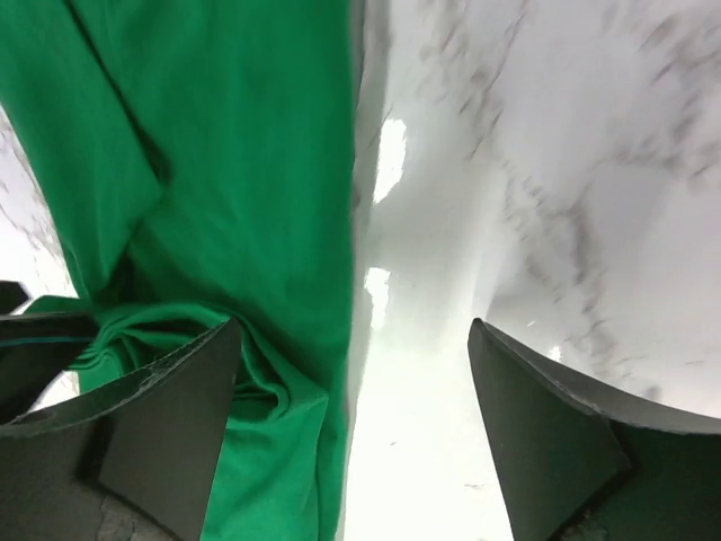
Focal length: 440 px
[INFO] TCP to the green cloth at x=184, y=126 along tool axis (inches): 2.8
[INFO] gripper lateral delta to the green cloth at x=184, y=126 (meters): left: 0.065
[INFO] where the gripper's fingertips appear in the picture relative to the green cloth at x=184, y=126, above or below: below
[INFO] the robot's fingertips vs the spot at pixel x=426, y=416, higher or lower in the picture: higher
